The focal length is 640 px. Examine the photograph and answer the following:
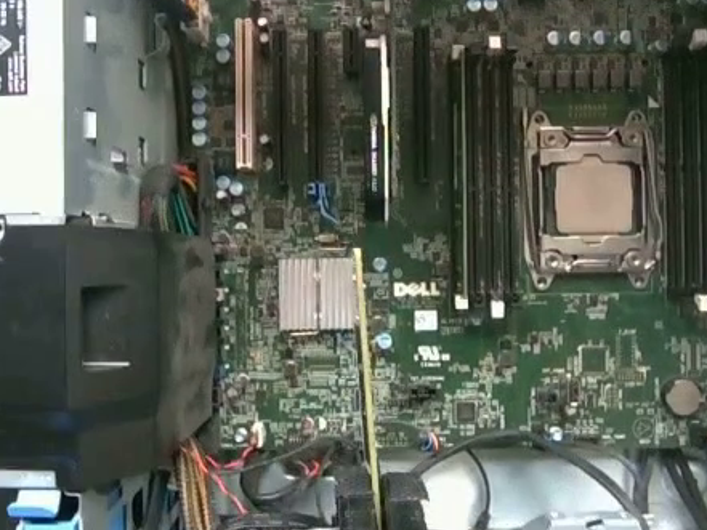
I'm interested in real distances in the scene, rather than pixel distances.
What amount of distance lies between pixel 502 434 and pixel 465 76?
0.677ft

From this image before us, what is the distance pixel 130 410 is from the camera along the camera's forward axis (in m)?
0.246

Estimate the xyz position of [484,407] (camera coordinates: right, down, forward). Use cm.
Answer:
(7.6, 8.3, 37.1)

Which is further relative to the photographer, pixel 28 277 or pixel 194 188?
pixel 194 188

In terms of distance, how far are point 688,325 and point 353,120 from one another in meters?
0.227

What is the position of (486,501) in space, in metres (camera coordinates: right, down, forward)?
(0.078, 0.140, 0.376)

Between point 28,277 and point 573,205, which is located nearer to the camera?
point 28,277

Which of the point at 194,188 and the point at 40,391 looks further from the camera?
the point at 194,188

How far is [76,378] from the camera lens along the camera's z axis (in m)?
0.227

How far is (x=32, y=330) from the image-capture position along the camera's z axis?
0.732 ft

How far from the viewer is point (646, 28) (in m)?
0.368

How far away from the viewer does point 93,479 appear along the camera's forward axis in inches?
9.27

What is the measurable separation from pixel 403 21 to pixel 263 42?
0.082 meters

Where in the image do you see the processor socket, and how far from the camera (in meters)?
(595,199), 0.363 meters

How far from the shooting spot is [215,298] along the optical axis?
0.343 metres

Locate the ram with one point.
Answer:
[364, 346]

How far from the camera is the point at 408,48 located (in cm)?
36.9

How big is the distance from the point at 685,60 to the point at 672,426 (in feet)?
0.694

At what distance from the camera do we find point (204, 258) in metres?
0.324
